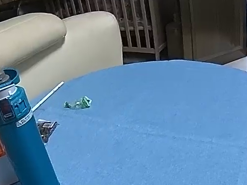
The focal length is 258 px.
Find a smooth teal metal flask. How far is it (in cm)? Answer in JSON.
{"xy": [25, 147], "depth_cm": 37.8}
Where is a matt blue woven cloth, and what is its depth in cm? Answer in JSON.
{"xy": [171, 160], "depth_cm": 47.0}
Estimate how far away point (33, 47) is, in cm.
76.9
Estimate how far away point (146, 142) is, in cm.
52.9
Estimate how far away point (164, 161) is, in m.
0.471
